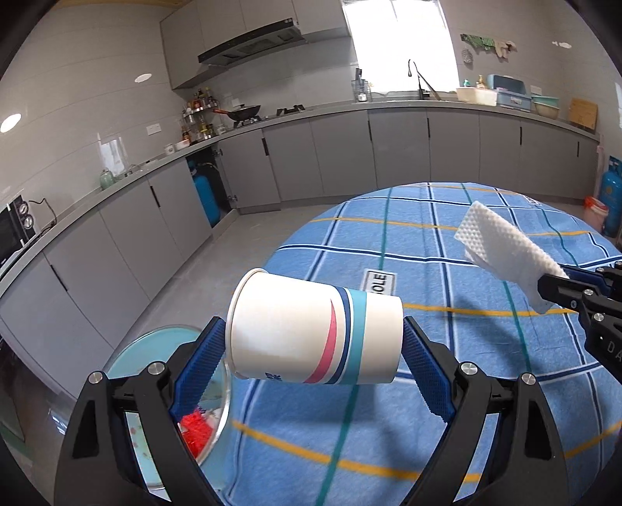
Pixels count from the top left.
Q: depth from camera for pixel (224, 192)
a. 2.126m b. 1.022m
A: a.
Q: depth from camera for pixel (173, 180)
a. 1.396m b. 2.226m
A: a.
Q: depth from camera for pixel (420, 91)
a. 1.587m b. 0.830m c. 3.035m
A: a.
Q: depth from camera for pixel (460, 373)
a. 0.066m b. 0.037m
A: a.
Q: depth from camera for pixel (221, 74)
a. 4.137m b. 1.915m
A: b.
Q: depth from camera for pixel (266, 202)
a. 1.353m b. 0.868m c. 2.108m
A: c.
